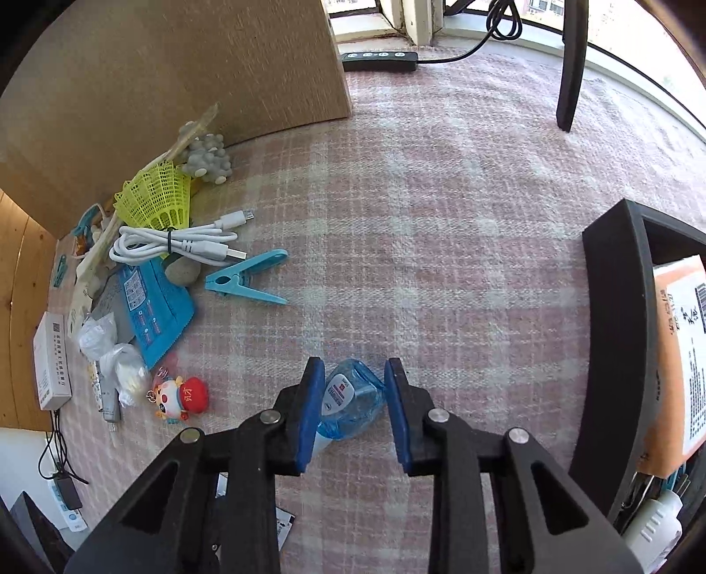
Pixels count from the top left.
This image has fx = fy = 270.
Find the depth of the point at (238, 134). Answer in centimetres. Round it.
Its depth is about 17 centimetres.
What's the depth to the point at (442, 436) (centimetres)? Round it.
It's about 7 centimetres away.
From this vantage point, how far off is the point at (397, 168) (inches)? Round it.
I'd say 6 inches.
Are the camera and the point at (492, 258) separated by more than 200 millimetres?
Nope.
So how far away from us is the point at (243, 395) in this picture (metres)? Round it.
Around 0.14 metres.
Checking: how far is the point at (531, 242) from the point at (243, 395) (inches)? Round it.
It's about 7 inches.
